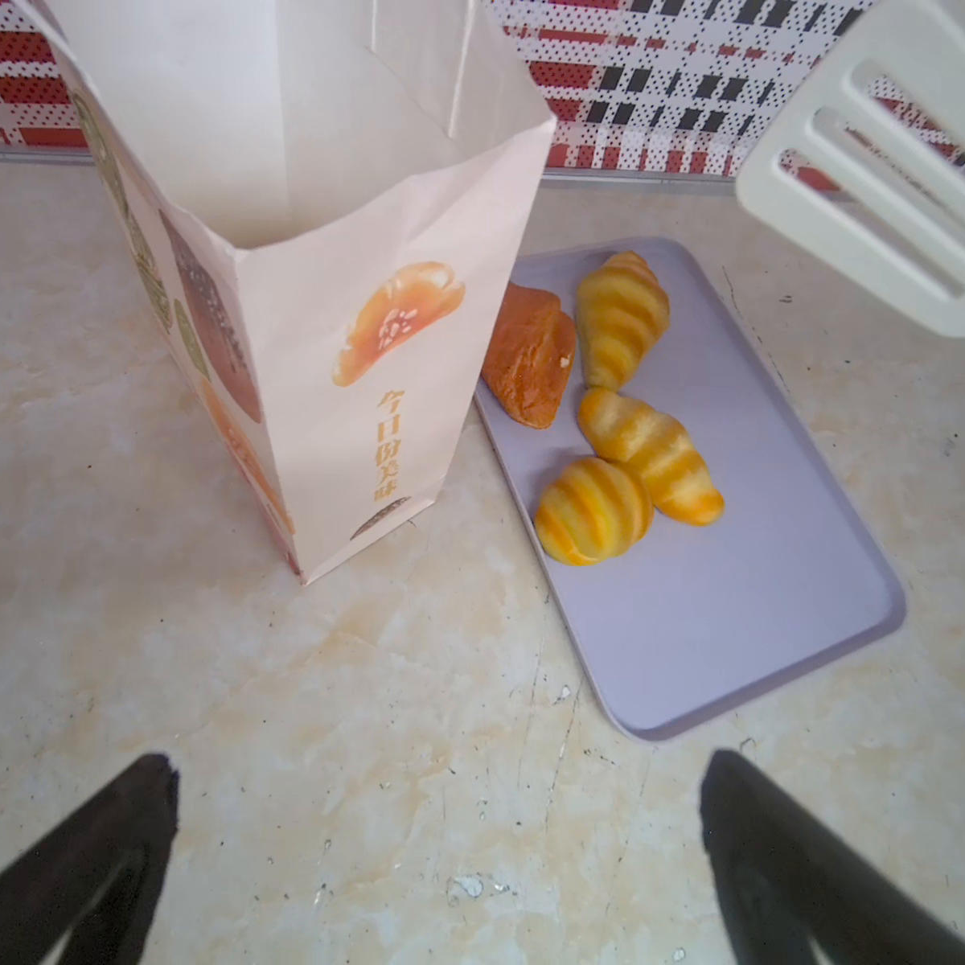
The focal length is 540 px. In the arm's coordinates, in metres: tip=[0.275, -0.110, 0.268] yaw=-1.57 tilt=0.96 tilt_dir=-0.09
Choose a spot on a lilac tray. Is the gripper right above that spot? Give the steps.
Lilac tray: pixel (741, 627)
Going straight down, the gripper lands at: (373, 787)
Gap right in the picture ≈ 0.260 m
Gap up in the picture ≈ 0.093 m
Picture right, in the arm's axes = (cos(yaw), sin(yaw)) = (cos(-1.57), sin(-1.57)) = (0.001, -1.000)
Picture up, in the arm's axes = (-sin(yaw), cos(yaw)) = (1.000, 0.001)
Move = gap right * picture right + gap up * picture up = 0.260 * (0.001, -1.000) + 0.093 * (1.000, 0.001) = (0.093, -0.260) m
Goal = tip + move = (0.275, -0.110) + (0.093, -0.260) = (0.368, -0.370) m
Distance to move = sqrt(0.093^2 + (-0.260)^2) = 0.276 m
Lined up (within 0.02 m)? 0.276 >= 0.02, so no
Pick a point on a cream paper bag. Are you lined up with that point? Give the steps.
Cream paper bag: pixel (373, 352)
Going straight down, the gripper lands at: (373, 787)
Gap right in the picture ≈ -0.015 m
Gap up in the picture ≈ 0.131 m
Picture right, in the arm's axes = (cos(yaw), sin(yaw)) = (cos(-1.57), sin(-1.57)) = (0.001, -1.000)
Picture up, in the arm's axes = (-sin(yaw), cos(yaw)) = (1.000, 0.001)
Move = gap right * picture right + gap up * picture up = -0.015 * (0.001, -1.000) + 0.131 * (1.000, 0.001) = (0.131, 0.015) m
Goal = tip + move = (0.275, -0.110) + (0.131, 0.015) = (0.406, -0.095) m
Distance to move = sqrt(0.131^2 + 0.015^2) = 0.132 m
Lined up (within 0.02 m)? 0.132 >= 0.02, so no
